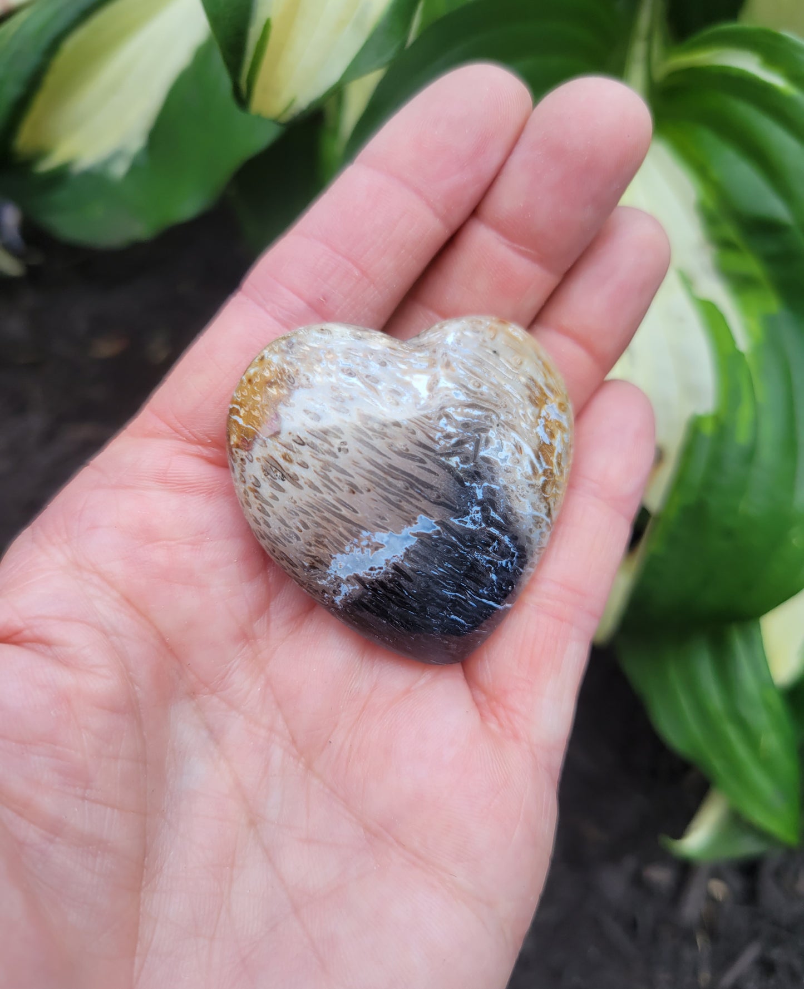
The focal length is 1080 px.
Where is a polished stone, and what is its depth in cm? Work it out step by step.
Pixel: (405, 474)
Edges: (251, 364), (533, 565)
Size in the image = √((533 - 251)² + (565 - 364)²) = 346 px
Physical size ≈ 5.6 cm
Distance = focal length × physical size / size in the image = 1080 × 5.6 / 346 = 17.5 cm
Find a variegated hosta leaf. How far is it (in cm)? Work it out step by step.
Pixel: (723, 716)
Edges: (664, 635), (798, 835)
Size in the image = √((798 - 664)² + (835 - 635)²) = 241 px
Physical size ≈ 4.6 cm
Distance = focal length × physical size / size in the image = 1080 × 4.6 / 241 = 20.6 cm
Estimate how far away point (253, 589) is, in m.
0.178
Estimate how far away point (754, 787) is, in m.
0.202
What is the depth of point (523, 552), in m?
0.179
